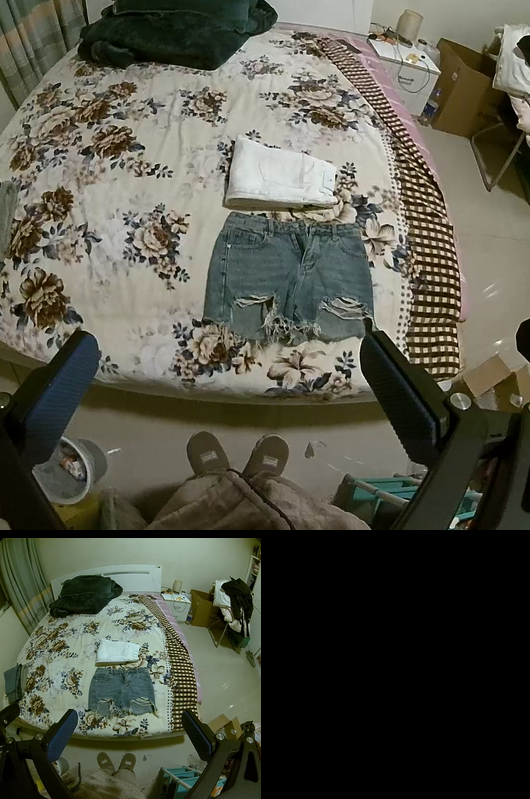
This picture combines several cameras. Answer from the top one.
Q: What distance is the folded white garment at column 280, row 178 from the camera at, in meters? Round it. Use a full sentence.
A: The distance from the camera to the folded white garment at column 280, row 178 is 0.96 m.
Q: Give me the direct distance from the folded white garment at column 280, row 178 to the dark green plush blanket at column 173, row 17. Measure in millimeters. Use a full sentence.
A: The direct distance between the folded white garment at column 280, row 178 and the dark green plush blanket at column 173, row 17 works out to 1065 mm.
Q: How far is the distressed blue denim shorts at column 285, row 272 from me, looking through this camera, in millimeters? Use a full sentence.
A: The distressed blue denim shorts at column 285, row 272 appears at a camera distance of 845 mm.
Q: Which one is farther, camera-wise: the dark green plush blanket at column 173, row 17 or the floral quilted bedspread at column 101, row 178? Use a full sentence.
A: Of the pair the dark green plush blanket at column 173, row 17 and the floral quilted bedspread at column 101, row 178, the one farther out is the dark green plush blanket.
